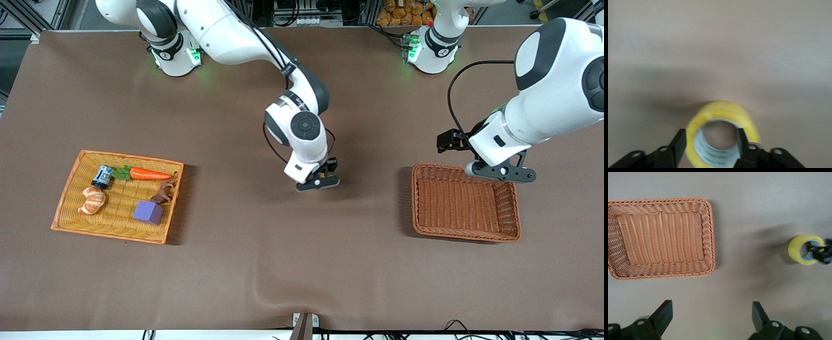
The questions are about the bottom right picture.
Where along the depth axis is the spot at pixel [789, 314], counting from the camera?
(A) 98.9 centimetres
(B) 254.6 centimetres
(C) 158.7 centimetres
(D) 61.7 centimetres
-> (D) 61.7 centimetres
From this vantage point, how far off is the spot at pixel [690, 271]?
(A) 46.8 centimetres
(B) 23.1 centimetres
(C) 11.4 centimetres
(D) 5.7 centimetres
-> (A) 46.8 centimetres
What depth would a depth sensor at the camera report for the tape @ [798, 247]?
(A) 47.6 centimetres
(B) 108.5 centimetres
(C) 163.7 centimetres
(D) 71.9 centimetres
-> (A) 47.6 centimetres
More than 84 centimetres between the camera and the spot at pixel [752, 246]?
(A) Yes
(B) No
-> (B) No
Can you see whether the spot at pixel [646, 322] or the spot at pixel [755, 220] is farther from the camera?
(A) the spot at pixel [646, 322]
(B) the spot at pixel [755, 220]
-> (B) the spot at pixel [755, 220]
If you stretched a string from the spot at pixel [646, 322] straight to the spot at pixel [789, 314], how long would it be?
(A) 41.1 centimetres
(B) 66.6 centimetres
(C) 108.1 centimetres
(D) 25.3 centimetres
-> (B) 66.6 centimetres
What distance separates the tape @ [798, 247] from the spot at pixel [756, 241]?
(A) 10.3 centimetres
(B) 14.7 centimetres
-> (B) 14.7 centimetres
